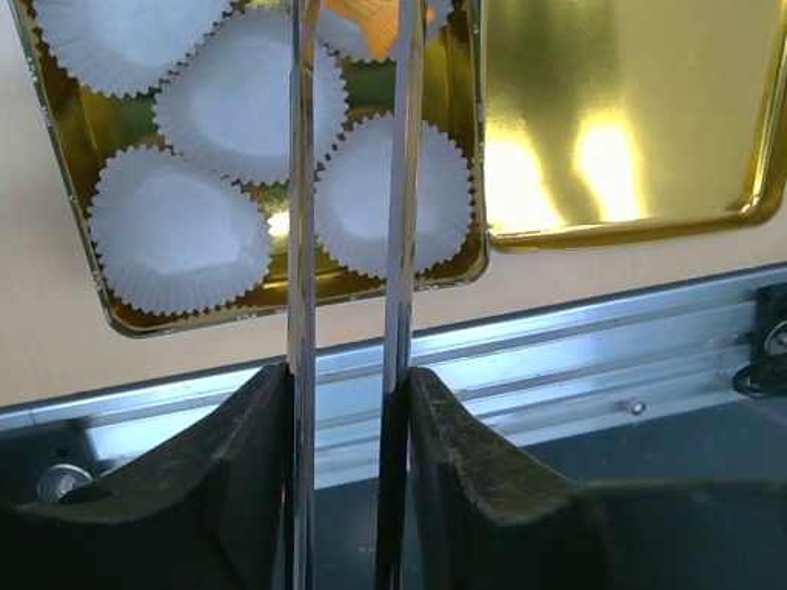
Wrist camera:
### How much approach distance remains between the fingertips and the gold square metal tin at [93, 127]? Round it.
0.13m

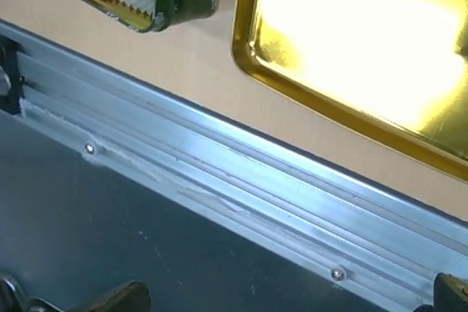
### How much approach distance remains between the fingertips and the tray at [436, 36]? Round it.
0.15m

